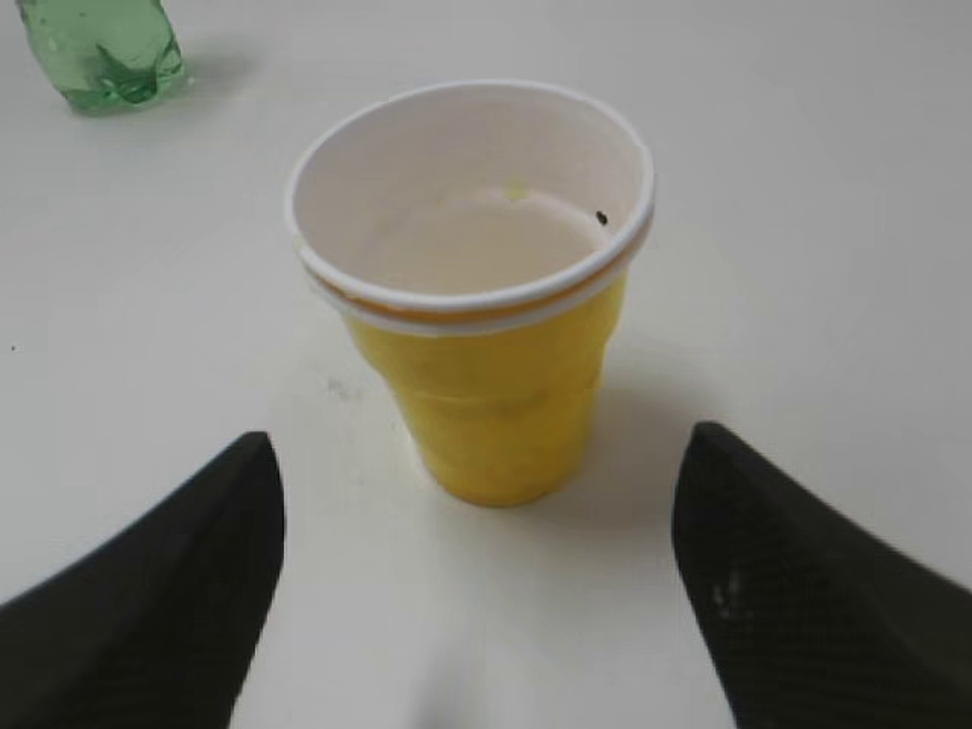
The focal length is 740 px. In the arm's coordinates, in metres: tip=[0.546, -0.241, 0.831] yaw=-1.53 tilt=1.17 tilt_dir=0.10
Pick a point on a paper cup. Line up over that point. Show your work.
Paper cup: at (491, 371)
Spot straight below the gripper: (515, 626)
Offset right in the image ≈ 0.002 m
Offset up in the image ≈ 0.024 m
Image right, in the arm's axes = (cos(yaw), sin(yaw)) = (cos(-1.53), sin(-1.53)) = (0.041, -0.999)
Image up, in the arm's axes = (-sin(yaw), cos(yaw)) = (0.999, 0.041)
Move = offset right × image right + offset up × image up = 0.002 × (0.041, -0.999) + 0.024 × (0.999, 0.041) = (0.024, -0.001) m
Goal = tip + move = (0.546, -0.241) + (0.024, -0.001) = (0.570, -0.242) m
Length of the move = √(0.024² + (-0.001)²) = 0.024 m
Lined up before the move (within 0.02 m)? 0.024 ≥ 0.02, so no
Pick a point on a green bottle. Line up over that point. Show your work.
Green bottle: at (110, 53)
Spot straight below the gripper: (515, 626)
Offset right in the image ≈ -0.159 m
Offset up in the image ≈ 0.246 m
Image right, in the arm's axes = (cos(yaw), sin(yaw)) = (cos(-1.53), sin(-1.53)) = (0.041, -0.999)
Image up, in the arm's axes = (-sin(yaw), cos(yaw)) = (0.999, 0.041)
Move = offset right × image right + offset up × image up = -0.159 × (0.041, -0.999) + 0.246 × (0.999, 0.041) = (0.239, 0.169) m
Goal = tip + move = (0.546, -0.241) + (0.239, 0.169) = (0.785, -0.072) m
Length of the move = √(0.239² + 0.169²) = 0.293 m
Lined up before the move (within 0.02 m)? 0.293 ≥ 0.02, so no
